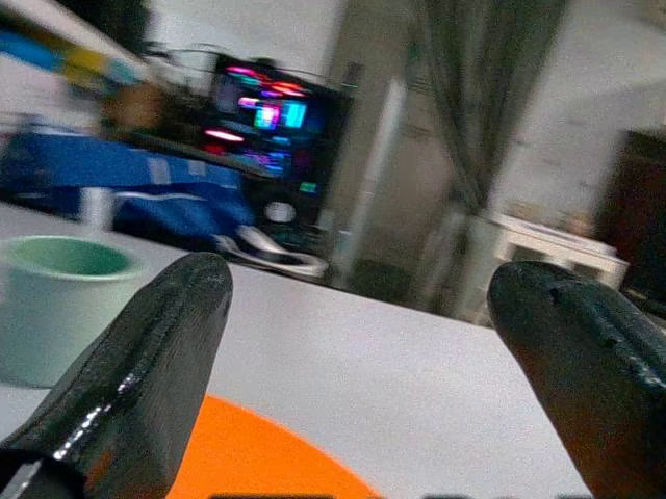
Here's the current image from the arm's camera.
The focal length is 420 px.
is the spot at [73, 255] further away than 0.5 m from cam no
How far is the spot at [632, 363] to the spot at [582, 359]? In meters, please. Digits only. 0.010
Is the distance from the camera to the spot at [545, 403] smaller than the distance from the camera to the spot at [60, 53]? yes
